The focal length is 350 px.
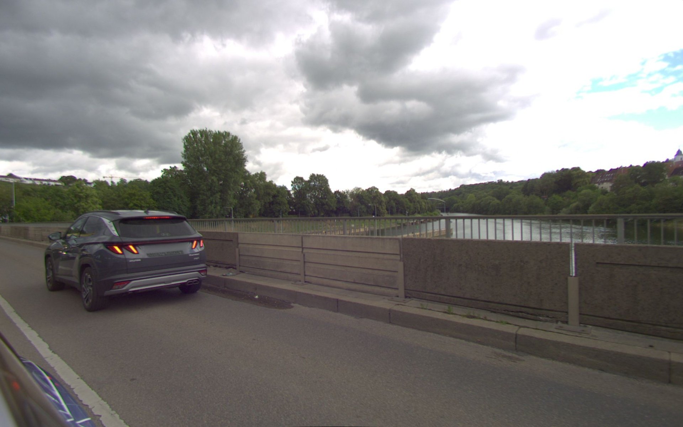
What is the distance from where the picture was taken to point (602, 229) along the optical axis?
4.97 m

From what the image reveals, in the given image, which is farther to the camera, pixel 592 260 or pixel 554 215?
pixel 554 215

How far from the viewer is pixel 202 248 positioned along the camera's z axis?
530 centimetres

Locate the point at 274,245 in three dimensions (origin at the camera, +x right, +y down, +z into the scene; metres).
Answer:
(-1.23, 0.65, 7.07)

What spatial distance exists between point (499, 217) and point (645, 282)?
97.6 inches

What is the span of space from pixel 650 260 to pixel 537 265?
96 cm

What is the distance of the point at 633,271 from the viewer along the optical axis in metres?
3.47

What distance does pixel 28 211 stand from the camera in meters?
75.1

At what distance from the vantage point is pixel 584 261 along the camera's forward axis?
3.73 m

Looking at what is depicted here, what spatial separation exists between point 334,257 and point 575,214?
364 cm

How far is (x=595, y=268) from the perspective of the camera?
3676mm

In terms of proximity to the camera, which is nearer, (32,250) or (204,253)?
(204,253)

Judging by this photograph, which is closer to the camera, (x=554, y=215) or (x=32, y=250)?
(x=554, y=215)

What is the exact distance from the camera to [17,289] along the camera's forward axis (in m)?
7.55

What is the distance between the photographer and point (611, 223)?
483 centimetres

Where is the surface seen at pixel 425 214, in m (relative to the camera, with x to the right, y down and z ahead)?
(1.65, 0.04, 6.58)

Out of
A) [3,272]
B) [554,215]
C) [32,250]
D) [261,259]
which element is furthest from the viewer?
[32,250]

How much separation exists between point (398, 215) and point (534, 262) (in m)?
3.10

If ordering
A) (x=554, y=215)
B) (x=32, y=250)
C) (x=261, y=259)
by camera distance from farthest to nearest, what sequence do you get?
(x=32, y=250) → (x=261, y=259) → (x=554, y=215)

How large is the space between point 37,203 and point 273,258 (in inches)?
3778

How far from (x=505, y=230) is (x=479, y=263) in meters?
1.57

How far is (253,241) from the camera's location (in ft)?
24.5

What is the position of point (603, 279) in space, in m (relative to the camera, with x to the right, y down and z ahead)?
(2.71, 0.66, 3.61)
